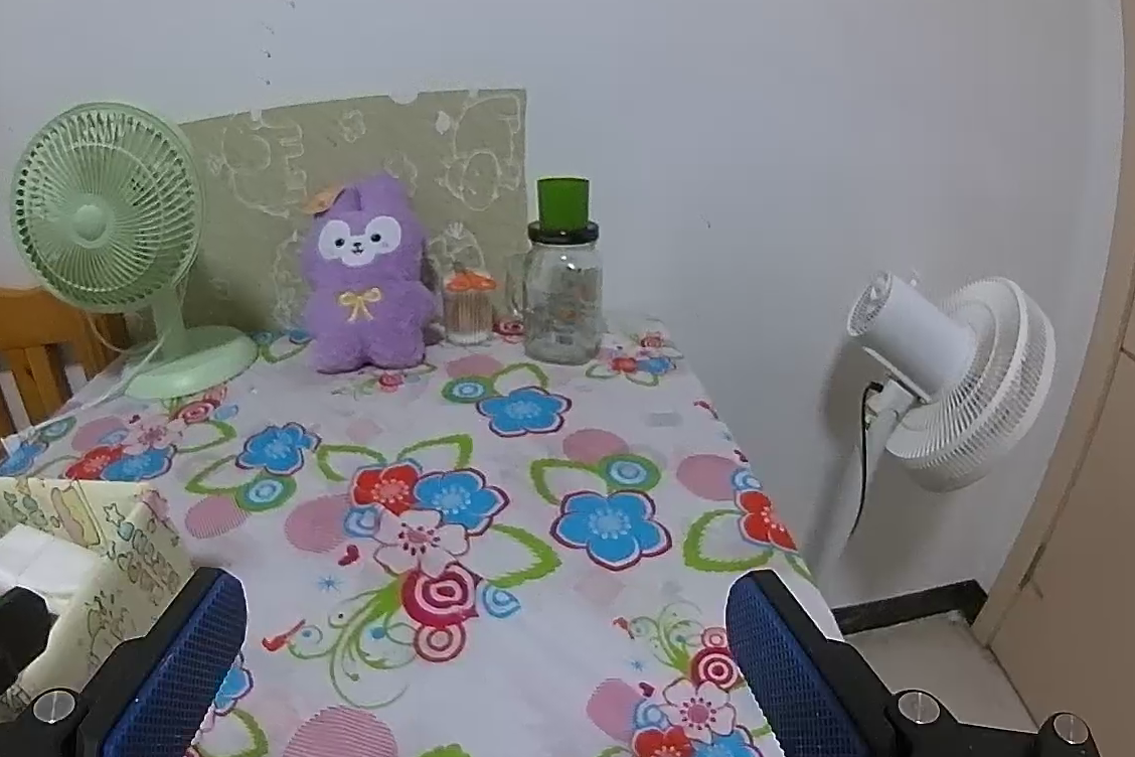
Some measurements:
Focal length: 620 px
Determine the physical width of the purple plush toy located at <368, 306>. (Unit: cm)
roughly 12.8 cm
Range to the white fan located at <967, 360> (cm)?
roughly 58.0 cm
What depth does the camera see the purple plush toy located at <368, 306> at (cm)?
roughly 63.3 cm
